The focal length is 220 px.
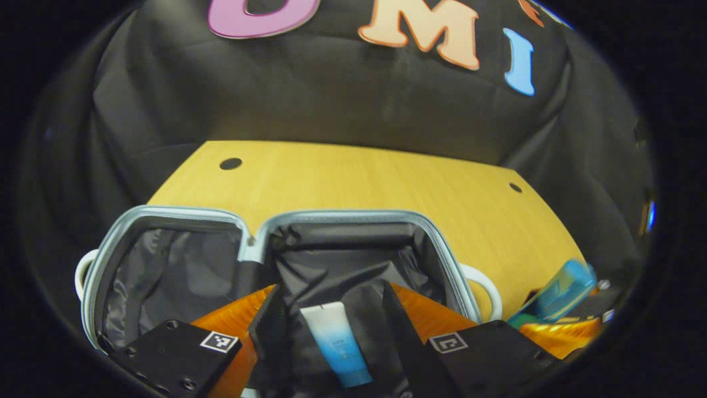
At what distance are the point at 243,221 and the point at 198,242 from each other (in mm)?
73

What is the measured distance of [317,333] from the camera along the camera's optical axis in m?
0.182

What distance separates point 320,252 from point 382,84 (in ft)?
1.491

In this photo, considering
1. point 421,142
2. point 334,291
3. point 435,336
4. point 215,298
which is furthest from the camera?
point 421,142

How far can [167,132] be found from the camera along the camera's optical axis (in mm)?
422

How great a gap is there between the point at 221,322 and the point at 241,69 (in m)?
0.535

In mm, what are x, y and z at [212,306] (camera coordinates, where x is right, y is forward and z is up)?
(-144, 160, -128)

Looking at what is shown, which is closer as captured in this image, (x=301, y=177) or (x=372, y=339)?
(x=372, y=339)

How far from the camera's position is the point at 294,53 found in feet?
1.162

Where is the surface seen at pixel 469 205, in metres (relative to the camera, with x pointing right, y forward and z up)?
(0.282, 0.467, -0.016)

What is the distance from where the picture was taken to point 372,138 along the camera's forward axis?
58.3 centimetres

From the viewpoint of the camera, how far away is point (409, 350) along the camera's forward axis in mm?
73

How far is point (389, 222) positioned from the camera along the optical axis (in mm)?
284

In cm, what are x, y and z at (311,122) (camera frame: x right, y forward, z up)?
(-10.6, 51.7, 22.8)

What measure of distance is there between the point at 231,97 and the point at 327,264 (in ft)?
1.606

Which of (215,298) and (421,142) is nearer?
(215,298)

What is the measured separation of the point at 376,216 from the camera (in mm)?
277

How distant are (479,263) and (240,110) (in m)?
0.657

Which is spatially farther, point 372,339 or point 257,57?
point 257,57

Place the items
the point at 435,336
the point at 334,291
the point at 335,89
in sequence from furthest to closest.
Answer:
the point at 335,89 → the point at 334,291 → the point at 435,336

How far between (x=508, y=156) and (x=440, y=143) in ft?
1.181

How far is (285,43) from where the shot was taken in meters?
0.329

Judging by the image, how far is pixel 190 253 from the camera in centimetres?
20.2
